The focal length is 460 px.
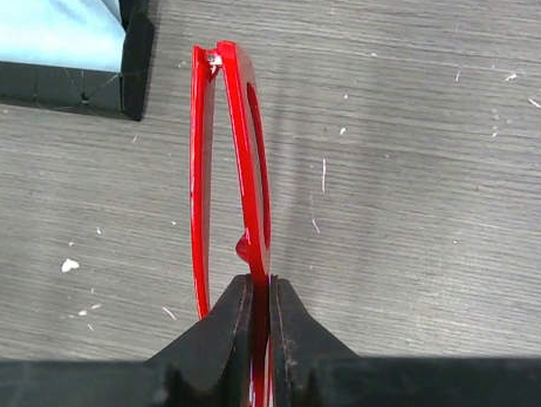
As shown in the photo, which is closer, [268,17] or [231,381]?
[231,381]

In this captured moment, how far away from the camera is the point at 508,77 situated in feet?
0.758

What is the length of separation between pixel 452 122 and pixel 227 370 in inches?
7.91

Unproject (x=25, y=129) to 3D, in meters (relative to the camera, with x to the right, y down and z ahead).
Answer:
(-0.140, -0.042, 0.264)

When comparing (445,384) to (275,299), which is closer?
(445,384)

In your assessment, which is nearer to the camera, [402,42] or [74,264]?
[402,42]

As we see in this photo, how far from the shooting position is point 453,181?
0.235 meters

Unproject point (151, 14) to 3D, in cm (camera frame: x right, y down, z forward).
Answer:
(-6.4, -10.2, 25.4)

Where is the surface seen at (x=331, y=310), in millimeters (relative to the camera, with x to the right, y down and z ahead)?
(33, 57, 243)

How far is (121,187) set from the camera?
0.843 feet

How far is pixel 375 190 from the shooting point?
0.240 m

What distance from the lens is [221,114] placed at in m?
0.249

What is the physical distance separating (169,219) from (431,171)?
141 mm

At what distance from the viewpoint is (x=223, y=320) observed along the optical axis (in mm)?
102

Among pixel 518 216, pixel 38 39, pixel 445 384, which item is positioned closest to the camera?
pixel 445 384

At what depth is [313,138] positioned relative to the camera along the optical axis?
0.799 ft

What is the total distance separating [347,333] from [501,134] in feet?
0.421

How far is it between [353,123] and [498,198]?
0.082m

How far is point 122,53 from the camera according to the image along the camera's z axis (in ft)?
0.772

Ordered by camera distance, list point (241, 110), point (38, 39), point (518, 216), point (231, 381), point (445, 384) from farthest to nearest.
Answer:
point (38, 39)
point (518, 216)
point (241, 110)
point (231, 381)
point (445, 384)

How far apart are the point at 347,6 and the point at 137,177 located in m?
0.143

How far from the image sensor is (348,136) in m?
0.241

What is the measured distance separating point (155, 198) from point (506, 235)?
7.30 inches
